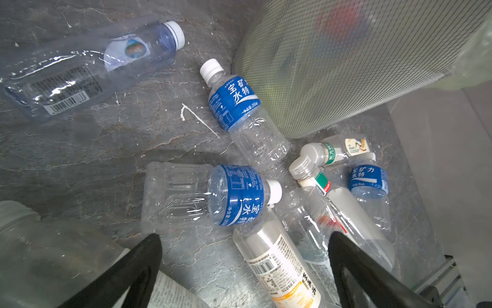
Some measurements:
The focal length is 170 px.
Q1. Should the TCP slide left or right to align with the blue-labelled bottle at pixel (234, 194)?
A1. left

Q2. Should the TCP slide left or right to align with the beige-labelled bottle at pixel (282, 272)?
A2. right

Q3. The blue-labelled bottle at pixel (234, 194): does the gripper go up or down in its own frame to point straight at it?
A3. down

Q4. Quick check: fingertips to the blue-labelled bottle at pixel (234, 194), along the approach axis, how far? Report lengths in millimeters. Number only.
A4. 77

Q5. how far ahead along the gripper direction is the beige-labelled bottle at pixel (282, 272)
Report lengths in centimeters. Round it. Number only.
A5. 5

